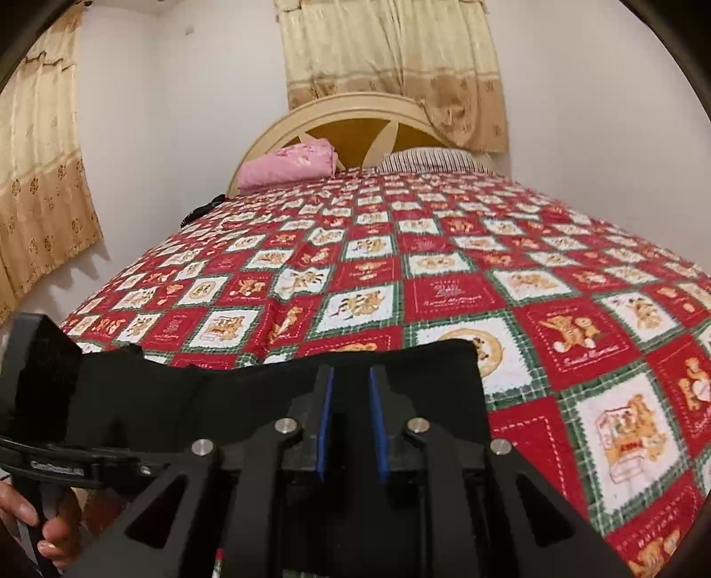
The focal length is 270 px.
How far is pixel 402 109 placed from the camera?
137.8 centimetres

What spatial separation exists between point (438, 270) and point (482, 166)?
4.401ft

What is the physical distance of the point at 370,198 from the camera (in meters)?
0.773

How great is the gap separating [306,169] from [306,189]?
26.8cm

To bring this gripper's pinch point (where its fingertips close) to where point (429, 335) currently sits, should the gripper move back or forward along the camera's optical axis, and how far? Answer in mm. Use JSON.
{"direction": "forward", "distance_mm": 71}

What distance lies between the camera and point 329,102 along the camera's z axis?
1414 mm

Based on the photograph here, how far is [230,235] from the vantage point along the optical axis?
658 mm

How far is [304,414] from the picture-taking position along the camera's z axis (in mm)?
84

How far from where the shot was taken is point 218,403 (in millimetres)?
173

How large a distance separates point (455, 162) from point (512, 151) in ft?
1.968

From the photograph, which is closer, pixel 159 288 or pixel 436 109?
pixel 159 288

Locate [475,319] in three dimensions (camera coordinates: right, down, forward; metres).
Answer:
(0.103, 0.013, 0.203)

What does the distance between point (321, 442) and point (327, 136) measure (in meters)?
1.847

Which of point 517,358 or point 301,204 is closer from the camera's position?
point 517,358

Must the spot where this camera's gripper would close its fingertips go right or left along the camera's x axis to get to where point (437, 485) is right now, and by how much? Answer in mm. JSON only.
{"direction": "right", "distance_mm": 20}

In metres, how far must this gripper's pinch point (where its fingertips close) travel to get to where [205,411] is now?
0.120

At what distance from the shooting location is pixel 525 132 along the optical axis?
1283 millimetres

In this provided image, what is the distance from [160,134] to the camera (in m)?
1.494

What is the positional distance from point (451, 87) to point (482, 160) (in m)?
0.539

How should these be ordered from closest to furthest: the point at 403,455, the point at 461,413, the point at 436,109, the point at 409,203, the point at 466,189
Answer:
1. the point at 403,455
2. the point at 461,413
3. the point at 409,203
4. the point at 466,189
5. the point at 436,109

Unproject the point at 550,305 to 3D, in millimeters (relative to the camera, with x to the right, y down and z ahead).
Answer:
(177, 2, 189)

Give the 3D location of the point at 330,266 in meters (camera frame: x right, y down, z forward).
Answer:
(-0.024, -0.056, 0.404)

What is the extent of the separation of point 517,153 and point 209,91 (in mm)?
2306

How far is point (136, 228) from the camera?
142.7cm

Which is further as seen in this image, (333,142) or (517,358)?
(333,142)

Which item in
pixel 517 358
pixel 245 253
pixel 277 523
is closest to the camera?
pixel 277 523

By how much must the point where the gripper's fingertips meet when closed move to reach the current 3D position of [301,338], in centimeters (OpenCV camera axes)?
(-4.4, -0.4, 12.2)
